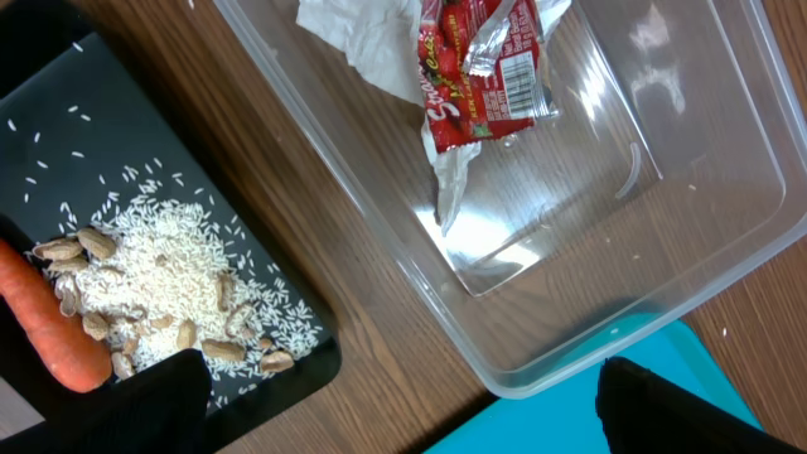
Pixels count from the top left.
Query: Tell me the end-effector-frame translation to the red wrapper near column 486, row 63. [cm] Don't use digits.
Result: Right: four centimetres; up: six centimetres; forward: sixteen centimetres.
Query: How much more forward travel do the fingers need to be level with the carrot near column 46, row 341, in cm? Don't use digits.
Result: Thirteen centimetres.
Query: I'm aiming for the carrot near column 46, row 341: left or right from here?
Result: Left.
